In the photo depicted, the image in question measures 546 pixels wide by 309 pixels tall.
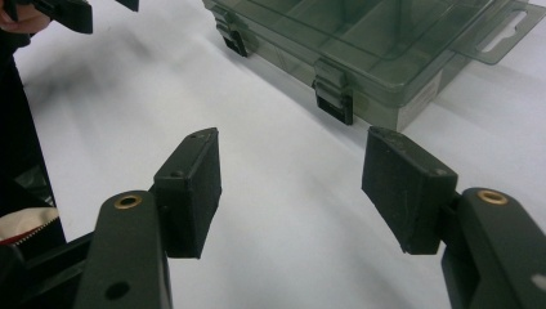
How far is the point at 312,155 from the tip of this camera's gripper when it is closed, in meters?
0.065

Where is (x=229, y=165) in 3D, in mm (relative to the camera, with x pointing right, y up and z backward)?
(-29, -8, -192)

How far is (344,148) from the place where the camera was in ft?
0.556

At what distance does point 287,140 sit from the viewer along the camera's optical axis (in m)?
0.186

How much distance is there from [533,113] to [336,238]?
0.122 metres

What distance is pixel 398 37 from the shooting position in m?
0.187

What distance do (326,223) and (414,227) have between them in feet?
0.248

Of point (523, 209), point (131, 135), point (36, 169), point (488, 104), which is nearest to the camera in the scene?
point (523, 209)

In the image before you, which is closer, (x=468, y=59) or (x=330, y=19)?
(x=468, y=59)

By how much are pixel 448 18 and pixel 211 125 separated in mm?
162

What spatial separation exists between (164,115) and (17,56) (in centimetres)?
34.8

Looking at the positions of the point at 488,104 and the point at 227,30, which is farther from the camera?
the point at 227,30

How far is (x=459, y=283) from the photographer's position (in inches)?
2.69

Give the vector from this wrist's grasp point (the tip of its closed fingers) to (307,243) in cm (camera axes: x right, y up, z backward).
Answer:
(1.0, -4.2, -3.8)

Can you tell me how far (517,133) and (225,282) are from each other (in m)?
0.173

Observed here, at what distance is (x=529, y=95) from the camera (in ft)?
0.494

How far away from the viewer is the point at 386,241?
0.138 m

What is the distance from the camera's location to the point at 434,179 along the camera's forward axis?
0.072 metres

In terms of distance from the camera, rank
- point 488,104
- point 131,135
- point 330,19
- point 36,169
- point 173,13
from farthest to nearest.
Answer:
point 36,169 → point 173,13 → point 131,135 → point 330,19 → point 488,104

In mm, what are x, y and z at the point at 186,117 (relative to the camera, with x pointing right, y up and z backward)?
(-71, 30, -231)

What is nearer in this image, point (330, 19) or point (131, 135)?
point (330, 19)

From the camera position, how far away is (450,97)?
6.50 inches

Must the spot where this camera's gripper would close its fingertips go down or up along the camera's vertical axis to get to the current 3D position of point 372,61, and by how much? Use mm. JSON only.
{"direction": "up", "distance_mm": 52}

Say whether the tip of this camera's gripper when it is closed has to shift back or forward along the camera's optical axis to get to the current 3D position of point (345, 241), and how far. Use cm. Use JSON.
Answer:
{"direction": "forward", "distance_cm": 3.2}

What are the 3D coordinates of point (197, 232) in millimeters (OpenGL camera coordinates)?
(-21, -22, -79)

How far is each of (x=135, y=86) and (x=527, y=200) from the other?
30.6 centimetres

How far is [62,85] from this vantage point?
0.328m
